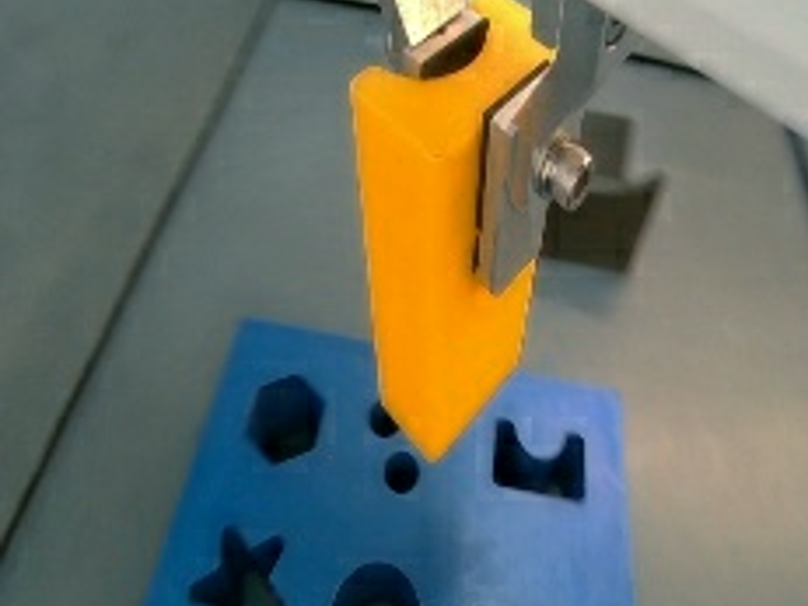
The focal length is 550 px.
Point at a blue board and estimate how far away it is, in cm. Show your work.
Location: (306, 527)
Edge pixels: (166, 551), (627, 551)
Apparent span = 627 − 166 = 461 px
Physical span ≈ 22.8 cm
Depth = focal length × physical span ÷ apparent span = 550 × 22.8 ÷ 461 = 27.2 cm
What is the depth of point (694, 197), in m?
0.478
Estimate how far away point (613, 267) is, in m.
0.430
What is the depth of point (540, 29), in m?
0.106
